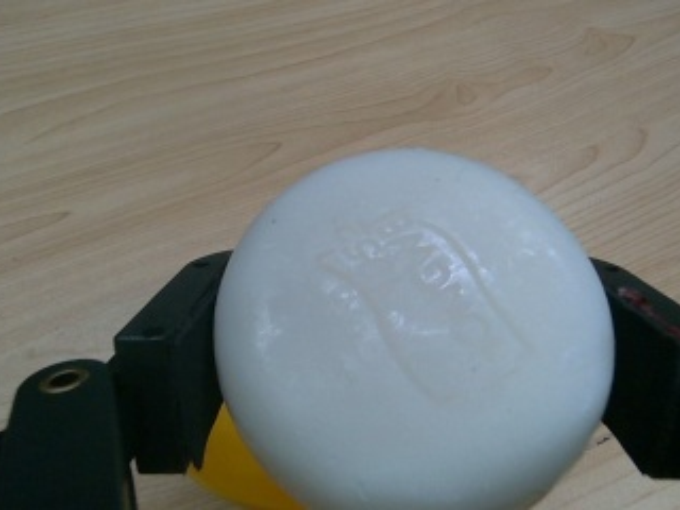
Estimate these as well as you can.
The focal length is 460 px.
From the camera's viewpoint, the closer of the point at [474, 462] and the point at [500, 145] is the point at [474, 462].
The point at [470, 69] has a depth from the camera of 10.2 inches.
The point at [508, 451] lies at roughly 2.4 inches from the camera.
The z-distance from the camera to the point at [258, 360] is 2.7 inches.
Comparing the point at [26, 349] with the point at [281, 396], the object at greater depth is the point at [26, 349].
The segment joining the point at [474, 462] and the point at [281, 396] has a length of 1.1 inches.
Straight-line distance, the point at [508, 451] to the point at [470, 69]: 9.5 inches.
